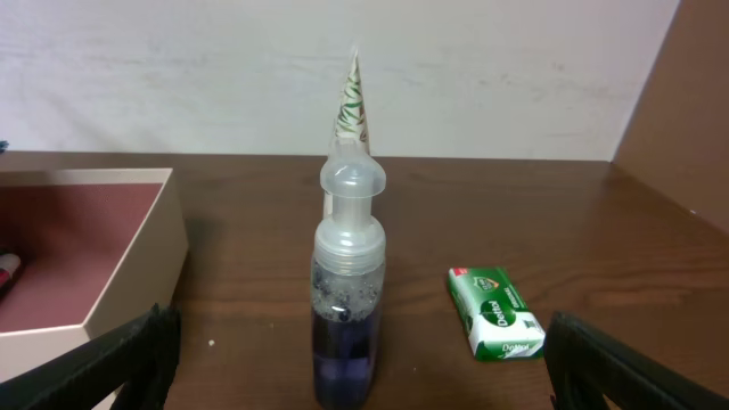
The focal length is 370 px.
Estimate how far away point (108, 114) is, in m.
0.545
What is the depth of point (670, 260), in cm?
42.2
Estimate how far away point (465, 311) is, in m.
0.310
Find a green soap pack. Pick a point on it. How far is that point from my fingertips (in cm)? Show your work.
Where the fingertips would meet: at (360, 339), depth: about 9.5 cm
Green soap pack: at (505, 331), depth: about 28.1 cm
Ahead = object depth - fingertip depth = 28.1 - 9.5 = 18.6 cm
Right of the fingertips: about 11.0 cm
Down from the fingertips: about 6.3 cm
Total distance = sqrt(ahead^2 + right^2 + down^2) = sqrt(18.6^2 + 11.0^2 + 6.3^2) = 22.5 cm
